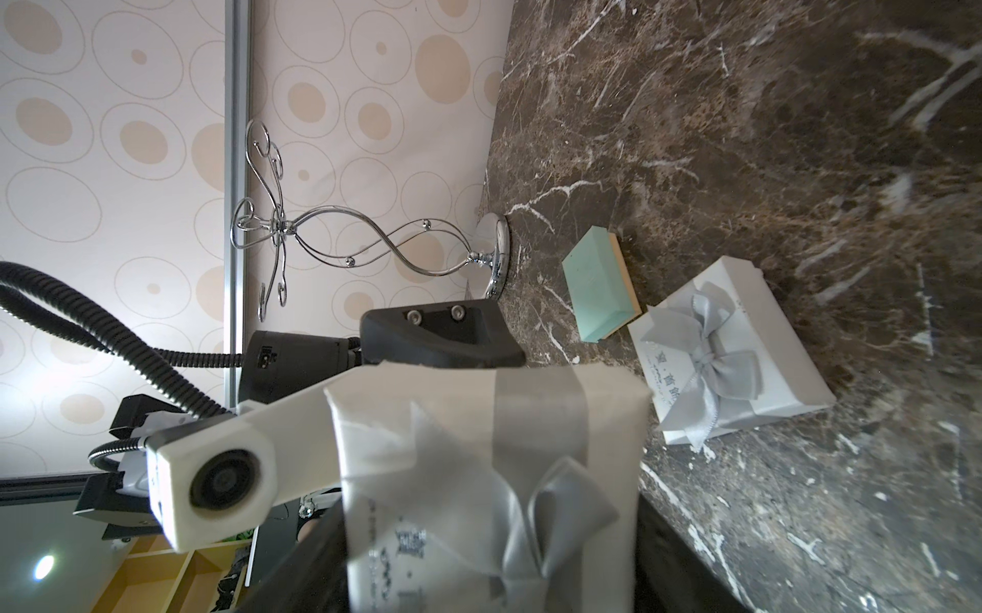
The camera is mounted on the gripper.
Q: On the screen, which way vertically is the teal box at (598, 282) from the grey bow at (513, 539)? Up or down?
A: up
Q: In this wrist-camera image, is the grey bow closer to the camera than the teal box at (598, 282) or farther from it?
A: closer
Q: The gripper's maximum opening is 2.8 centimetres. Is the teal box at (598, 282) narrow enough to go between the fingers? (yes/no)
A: No
